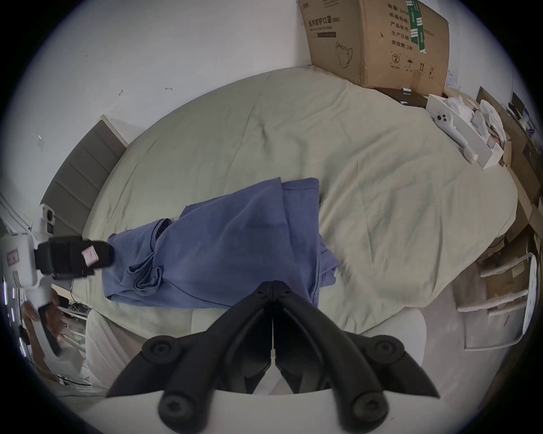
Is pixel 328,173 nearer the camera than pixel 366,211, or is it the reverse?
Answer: Pixel 366,211.
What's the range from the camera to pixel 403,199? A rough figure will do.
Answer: 18 cm.
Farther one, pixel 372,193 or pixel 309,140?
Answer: Pixel 309,140.
